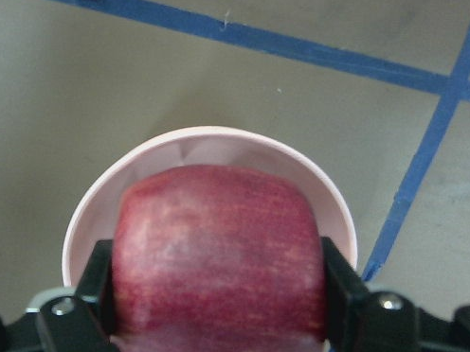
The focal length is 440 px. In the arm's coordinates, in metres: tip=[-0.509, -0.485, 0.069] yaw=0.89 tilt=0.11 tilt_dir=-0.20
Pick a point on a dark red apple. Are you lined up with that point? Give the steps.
Dark red apple: pixel (216, 256)
Going straight down, the gripper lands at: (212, 262)
Gap right in the image: about -0.002 m
Gap up in the image: about 0.019 m
Image right, in the arm's axes = (cos(yaw), sin(yaw)) = (cos(0.89), sin(0.89)) = (0.629, 0.777)
Image up, in the arm's axes = (-sin(yaw), cos(yaw)) = (-0.777, 0.629)
Move = gap right * image right + gap up * image up = -0.002 * (0.629, 0.777) + 0.019 * (-0.777, 0.629) = (-0.016, 0.010) m
New position = tip + move = (-0.509, -0.485) + (-0.016, 0.010) = (-0.525, -0.475) m
Length of the move = sqrt((-0.016)^2 + 0.010^2) = 0.019 m
Lined up (within 0.02 m)? 0.019 < 0.02, so yes
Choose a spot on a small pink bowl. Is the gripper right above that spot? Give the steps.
Small pink bowl: pixel (248, 148)
Going straight down, the gripper lands at: (212, 262)
Gap right in the image: about 0.023 m
Gap up in the image: about 0.024 m
Image right, in the arm's axes = (cos(yaw), sin(yaw)) = (cos(0.89), sin(0.89)) = (0.629, 0.777)
Image up, in the arm's axes = (-sin(yaw), cos(yaw)) = (-0.777, 0.629)
Move = gap right * image right + gap up * image up = 0.023 * (0.629, 0.777) + 0.024 * (-0.777, 0.629) = (-0.004, 0.033) m
New position = tip + move = (-0.509, -0.485) + (-0.004, 0.033) = (-0.513, -0.452) m
Length of the move = sqrt((-0.004)^2 + 0.033^2) = 0.033 m
Lined up (within 0.02 m)? 0.033 >= 0.02, so no
